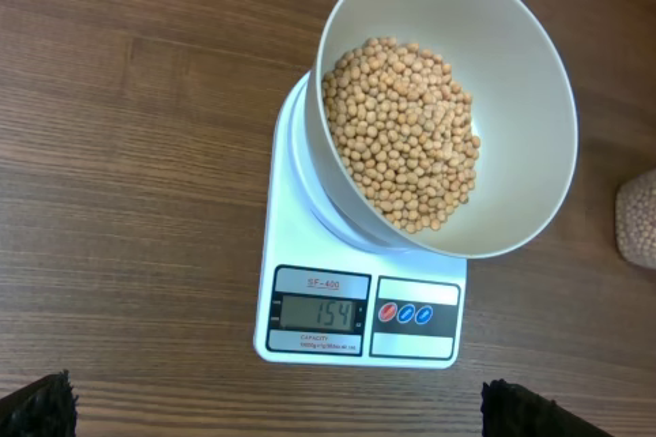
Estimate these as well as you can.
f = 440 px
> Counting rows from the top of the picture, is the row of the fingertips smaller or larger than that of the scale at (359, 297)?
larger
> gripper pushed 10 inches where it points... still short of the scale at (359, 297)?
no
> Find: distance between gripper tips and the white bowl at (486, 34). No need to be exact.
11 inches
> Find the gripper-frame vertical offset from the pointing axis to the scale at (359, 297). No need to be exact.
down by 4 inches
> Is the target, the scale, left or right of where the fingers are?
right
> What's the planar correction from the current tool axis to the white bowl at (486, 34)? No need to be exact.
right by 5 inches, then up by 3 inches
